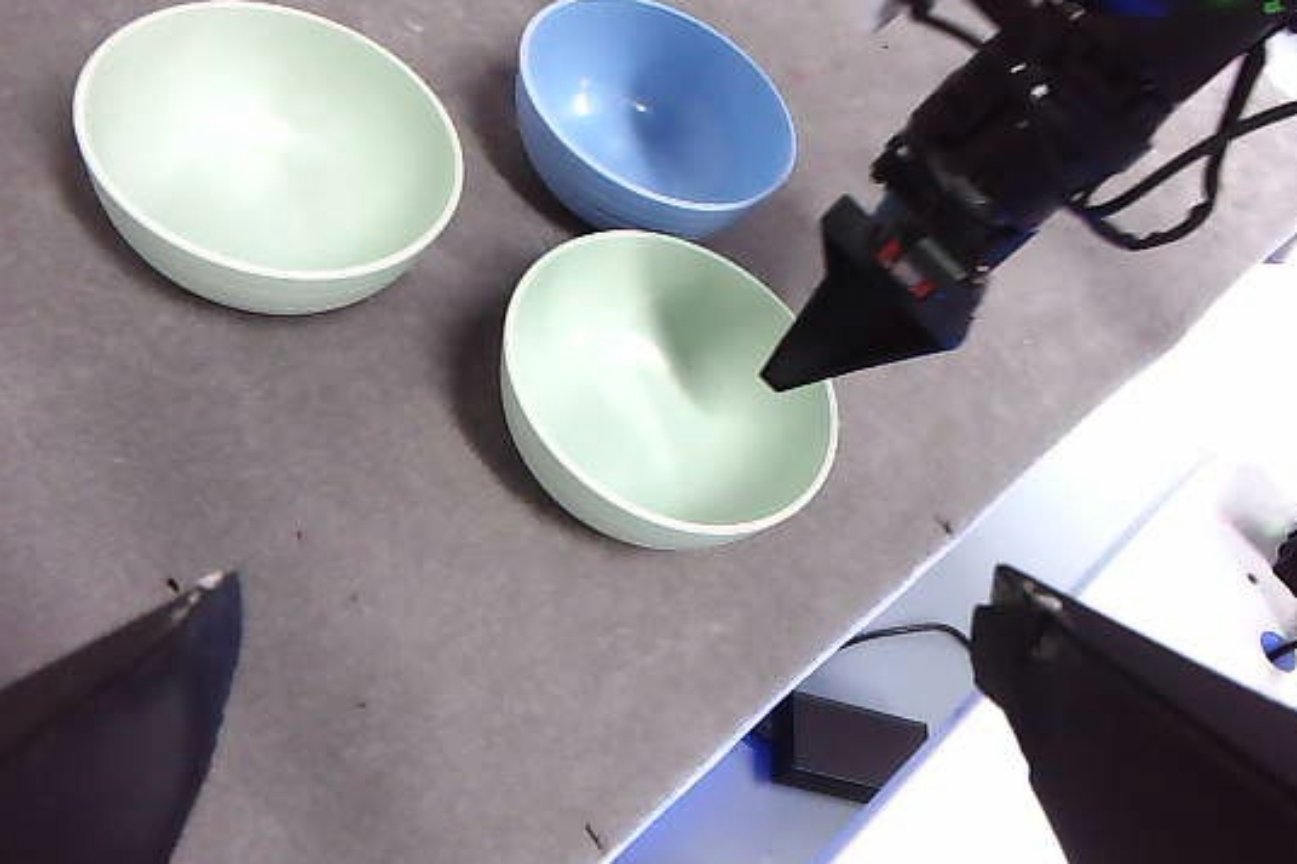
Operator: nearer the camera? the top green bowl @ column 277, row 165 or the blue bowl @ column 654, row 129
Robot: top green bowl
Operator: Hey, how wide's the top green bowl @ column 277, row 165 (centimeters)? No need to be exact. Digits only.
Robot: 14
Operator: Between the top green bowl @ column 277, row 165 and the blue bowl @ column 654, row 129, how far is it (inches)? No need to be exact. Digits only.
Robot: 8
